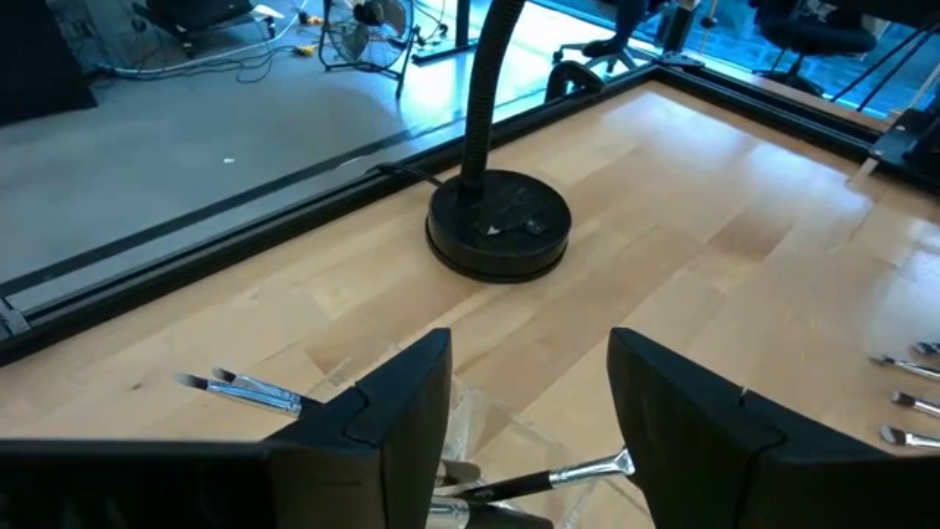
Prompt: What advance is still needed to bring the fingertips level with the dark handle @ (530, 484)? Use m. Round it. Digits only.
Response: 0.07

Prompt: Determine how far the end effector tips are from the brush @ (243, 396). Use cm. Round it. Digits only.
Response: 14

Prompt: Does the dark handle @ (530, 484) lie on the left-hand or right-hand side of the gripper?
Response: right

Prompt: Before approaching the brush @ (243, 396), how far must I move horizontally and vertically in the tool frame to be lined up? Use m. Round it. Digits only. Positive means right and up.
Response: (-0.10, -0.06)

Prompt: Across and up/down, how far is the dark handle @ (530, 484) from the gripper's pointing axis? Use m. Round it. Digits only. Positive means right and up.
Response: (0.01, -0.11)

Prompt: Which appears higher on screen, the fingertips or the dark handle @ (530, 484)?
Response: the fingertips

